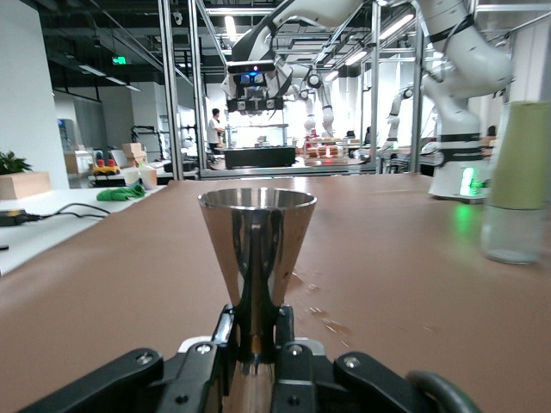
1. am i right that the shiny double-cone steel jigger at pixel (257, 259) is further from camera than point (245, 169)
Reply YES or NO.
NO
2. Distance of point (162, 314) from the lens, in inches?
~15.0 inches
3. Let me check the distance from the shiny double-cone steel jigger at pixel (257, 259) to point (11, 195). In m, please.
~1.608 meters
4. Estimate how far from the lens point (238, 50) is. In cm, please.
~80.6 centimeters
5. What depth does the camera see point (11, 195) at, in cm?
~132.9 centimeters
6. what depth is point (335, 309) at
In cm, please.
~38.1 centimeters
